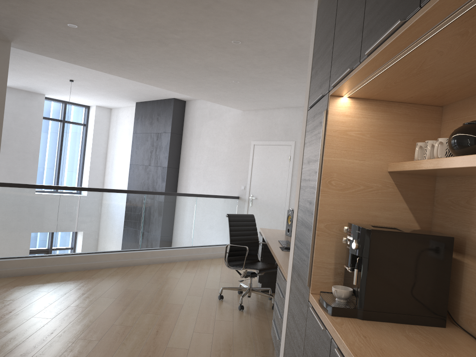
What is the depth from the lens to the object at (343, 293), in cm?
190.5
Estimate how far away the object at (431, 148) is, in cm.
189.1
